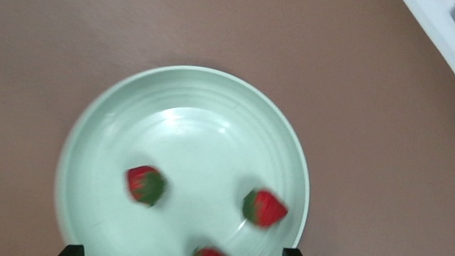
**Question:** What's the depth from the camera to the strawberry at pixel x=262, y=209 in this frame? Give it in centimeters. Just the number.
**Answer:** 25.9

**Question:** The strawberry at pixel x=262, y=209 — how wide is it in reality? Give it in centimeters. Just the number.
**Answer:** 3.1

